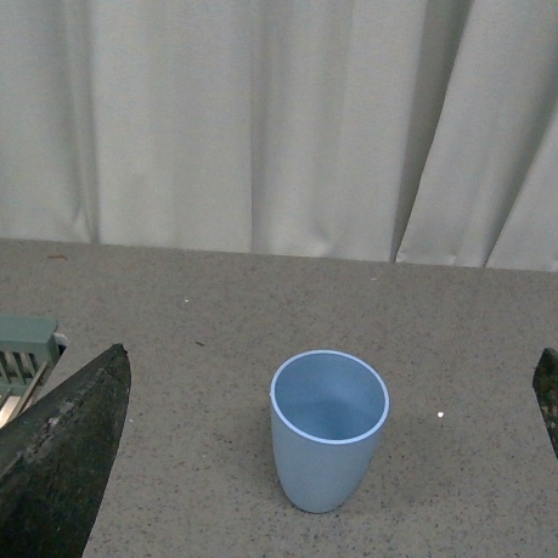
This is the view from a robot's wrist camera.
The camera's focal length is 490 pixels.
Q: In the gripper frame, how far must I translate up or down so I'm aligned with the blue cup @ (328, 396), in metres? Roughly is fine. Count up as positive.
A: -0.20
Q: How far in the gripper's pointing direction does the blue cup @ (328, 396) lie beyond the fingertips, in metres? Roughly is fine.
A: 0.20
